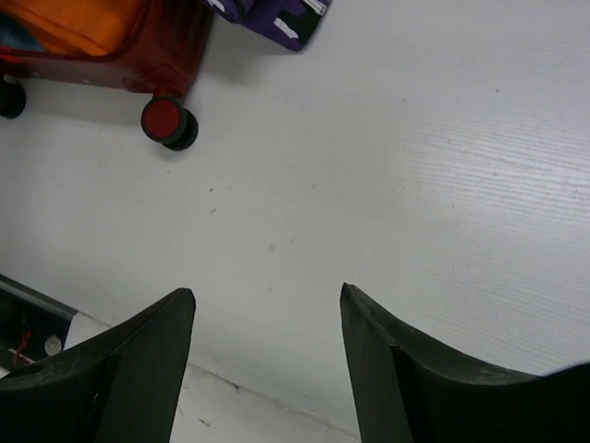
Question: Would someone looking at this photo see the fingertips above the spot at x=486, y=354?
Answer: Yes.

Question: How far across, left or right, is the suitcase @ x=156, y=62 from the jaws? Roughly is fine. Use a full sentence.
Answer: The sideways correction needed to align the end effector with the suitcase @ x=156, y=62 is 0.13 m to the left.

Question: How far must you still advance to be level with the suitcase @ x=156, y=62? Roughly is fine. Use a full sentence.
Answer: The remaining forward travel before the fingers are even with the suitcase @ x=156, y=62 is 0.35 m.

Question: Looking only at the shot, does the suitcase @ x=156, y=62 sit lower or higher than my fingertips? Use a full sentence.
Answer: In the shot, the suitcase @ x=156, y=62 appears higher than the fingertips.

